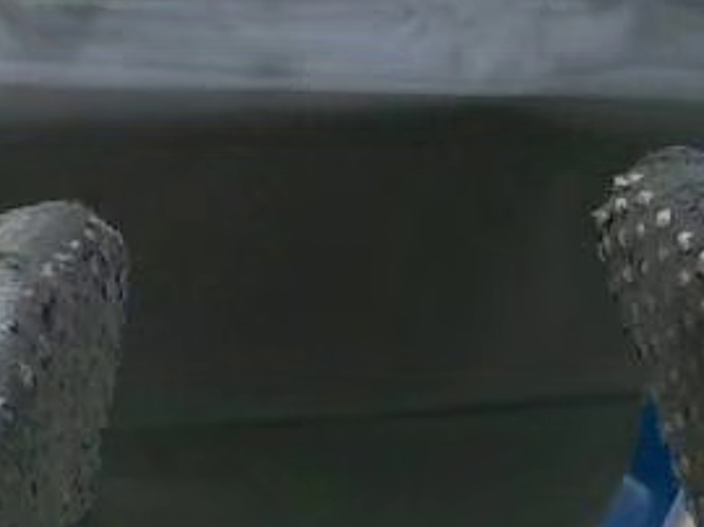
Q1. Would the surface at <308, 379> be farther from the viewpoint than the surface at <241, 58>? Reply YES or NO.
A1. YES.

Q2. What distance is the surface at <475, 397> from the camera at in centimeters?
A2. Looking through the camera, the surface at <475, 397> is about 40 centimeters away.

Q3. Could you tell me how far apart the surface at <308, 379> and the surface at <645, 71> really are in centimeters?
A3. A string stretched from the surface at <308, 379> to the surface at <645, 71> would measure 15 centimeters.

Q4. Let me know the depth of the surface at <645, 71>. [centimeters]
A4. From the viewpoint of this photo, the surface at <645, 71> is 33 centimeters away.

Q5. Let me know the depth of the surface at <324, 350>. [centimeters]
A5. The surface at <324, 350> lies at roughly 37 centimeters from the camera.

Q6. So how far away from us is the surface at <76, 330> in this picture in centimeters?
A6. The surface at <76, 330> appears at a camera distance of 8 centimeters.

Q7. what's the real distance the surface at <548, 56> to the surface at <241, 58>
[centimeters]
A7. The vector from the surface at <548, 56> to the surface at <241, 58> has a length of 10 centimeters.

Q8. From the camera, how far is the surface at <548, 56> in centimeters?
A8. Looking through the camera, the surface at <548, 56> is about 33 centimeters away.

